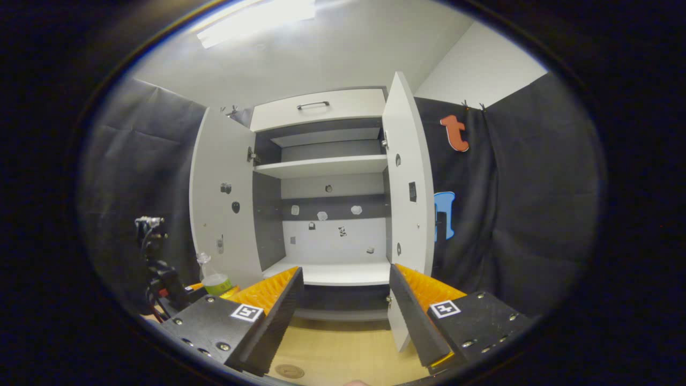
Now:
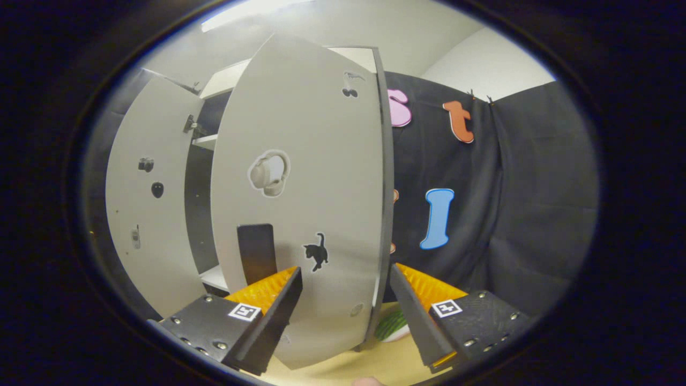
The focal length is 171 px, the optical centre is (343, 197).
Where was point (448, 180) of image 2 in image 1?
[449, 185]
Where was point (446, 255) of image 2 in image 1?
[454, 246]
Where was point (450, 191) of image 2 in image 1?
[451, 193]
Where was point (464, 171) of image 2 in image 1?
[462, 176]
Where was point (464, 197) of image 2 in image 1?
[464, 197]
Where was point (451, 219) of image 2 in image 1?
[454, 216]
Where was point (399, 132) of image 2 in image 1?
hidden
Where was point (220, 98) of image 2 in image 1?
[268, 134]
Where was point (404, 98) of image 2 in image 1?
hidden
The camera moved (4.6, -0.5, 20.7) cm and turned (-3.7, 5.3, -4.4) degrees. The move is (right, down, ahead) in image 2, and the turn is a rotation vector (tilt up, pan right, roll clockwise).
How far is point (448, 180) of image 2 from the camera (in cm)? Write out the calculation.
In image 1: (449, 185)
Lens distortion: too large to triangulate
Depth ~ 66.7 cm
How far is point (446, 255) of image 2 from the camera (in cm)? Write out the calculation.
In image 1: (454, 246)
Lens distortion: too large to triangulate
Depth ~ 68.4 cm
